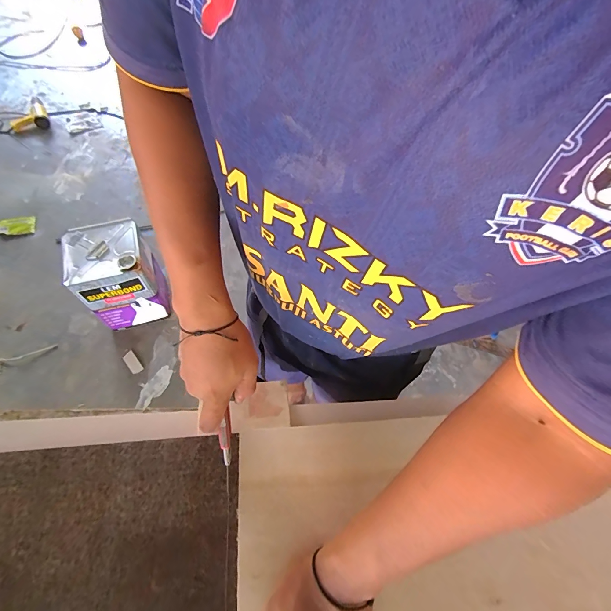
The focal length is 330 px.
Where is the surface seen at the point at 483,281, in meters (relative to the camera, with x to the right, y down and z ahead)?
(0.096, -0.013, 0.178)

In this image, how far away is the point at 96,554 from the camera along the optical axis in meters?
0.327

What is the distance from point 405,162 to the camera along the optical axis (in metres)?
0.158

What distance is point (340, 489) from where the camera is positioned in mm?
363

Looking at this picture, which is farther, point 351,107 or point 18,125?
point 18,125

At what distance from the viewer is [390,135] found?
15.2cm

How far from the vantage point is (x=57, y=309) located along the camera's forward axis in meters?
1.299

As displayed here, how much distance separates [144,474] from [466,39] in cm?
43.9

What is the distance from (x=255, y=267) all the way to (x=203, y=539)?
285 millimetres

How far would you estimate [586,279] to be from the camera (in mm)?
165

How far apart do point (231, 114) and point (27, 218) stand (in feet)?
5.979

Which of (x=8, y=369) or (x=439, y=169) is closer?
(x=439, y=169)

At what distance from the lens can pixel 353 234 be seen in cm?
21.1

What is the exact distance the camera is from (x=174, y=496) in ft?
1.156

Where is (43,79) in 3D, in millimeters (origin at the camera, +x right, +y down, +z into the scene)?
(-1541, -1326, 1927)

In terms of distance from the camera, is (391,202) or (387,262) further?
(387,262)

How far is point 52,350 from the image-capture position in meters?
1.247

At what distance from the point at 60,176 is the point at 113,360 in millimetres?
1056

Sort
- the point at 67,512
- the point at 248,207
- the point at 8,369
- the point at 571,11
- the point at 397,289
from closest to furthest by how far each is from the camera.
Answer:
the point at 571,11
the point at 397,289
the point at 248,207
the point at 67,512
the point at 8,369

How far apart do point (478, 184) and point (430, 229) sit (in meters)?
0.032

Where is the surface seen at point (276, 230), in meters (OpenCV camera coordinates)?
(-0.022, -0.057, 0.249)

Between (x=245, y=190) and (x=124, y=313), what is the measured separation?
1154mm

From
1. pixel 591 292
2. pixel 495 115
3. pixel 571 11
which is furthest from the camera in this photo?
pixel 591 292
